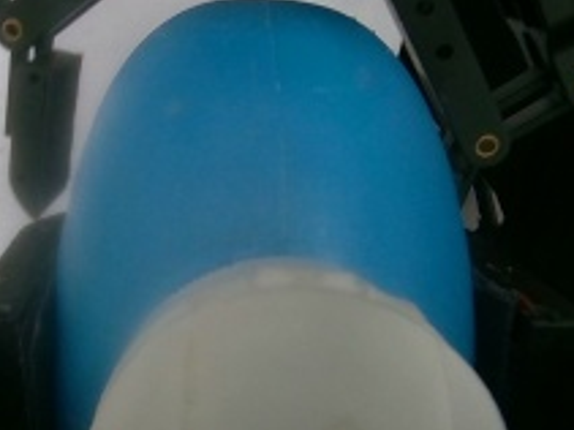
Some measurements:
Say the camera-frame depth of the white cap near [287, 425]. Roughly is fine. 0.06 m
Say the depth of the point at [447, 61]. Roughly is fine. 0.13 m
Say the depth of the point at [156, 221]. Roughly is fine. 0.07 m
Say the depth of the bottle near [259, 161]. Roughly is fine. 0.07 m
